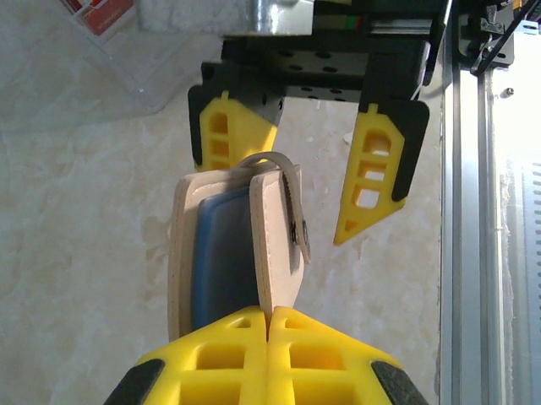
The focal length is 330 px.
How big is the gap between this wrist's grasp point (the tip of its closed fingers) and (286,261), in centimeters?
2.4

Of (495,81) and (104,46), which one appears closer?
(104,46)

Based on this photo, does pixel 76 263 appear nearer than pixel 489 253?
Yes

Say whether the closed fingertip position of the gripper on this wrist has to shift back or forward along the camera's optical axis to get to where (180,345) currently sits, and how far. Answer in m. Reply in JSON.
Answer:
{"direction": "back", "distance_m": 0.024}

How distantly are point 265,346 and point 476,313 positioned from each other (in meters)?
0.334

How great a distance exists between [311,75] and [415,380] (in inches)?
11.38

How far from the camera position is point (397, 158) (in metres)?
0.129

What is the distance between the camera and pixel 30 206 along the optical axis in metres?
0.296

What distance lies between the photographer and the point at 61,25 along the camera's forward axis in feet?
1.091

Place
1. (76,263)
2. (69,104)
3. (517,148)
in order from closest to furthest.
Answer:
(76,263) < (69,104) < (517,148)

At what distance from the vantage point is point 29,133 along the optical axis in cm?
30.8

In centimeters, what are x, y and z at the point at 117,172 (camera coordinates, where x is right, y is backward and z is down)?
(-13.8, -31.1, -3.1)

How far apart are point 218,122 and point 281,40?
0.048 metres

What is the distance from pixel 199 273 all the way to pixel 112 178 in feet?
0.837

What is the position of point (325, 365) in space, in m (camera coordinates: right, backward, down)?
(0.013, -0.073, 0.035)

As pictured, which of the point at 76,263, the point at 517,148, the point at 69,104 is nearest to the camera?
the point at 76,263

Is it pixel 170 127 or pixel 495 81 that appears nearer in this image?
pixel 170 127

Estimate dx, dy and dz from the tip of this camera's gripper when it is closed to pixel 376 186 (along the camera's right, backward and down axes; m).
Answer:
(0.045, -0.043, -0.042)

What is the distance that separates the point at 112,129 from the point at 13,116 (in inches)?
3.61

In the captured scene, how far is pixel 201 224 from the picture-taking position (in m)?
0.091

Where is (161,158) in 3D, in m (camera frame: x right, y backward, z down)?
(-0.099, -0.318, -0.045)

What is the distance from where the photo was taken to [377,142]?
0.442 feet

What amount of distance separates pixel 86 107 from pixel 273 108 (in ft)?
0.736

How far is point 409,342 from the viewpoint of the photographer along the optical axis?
1.016 feet

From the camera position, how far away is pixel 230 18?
7.8 centimetres

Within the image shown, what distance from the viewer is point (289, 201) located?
0.120m

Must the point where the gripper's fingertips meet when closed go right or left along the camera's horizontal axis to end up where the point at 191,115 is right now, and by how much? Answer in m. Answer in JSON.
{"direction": "left", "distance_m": 0.036}
